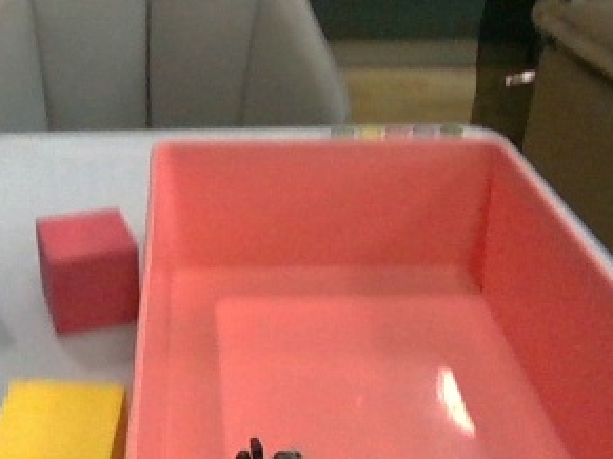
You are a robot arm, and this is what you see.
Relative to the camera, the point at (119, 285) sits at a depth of twenty-one inches.
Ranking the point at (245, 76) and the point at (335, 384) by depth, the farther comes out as the point at (245, 76).
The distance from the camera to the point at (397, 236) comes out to twenty-five inches.
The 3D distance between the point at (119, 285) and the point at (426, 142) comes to nine inches.
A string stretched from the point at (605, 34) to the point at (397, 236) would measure forty-four inches.
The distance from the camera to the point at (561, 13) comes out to sixty-nine inches.
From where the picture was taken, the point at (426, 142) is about twenty-four inches away.
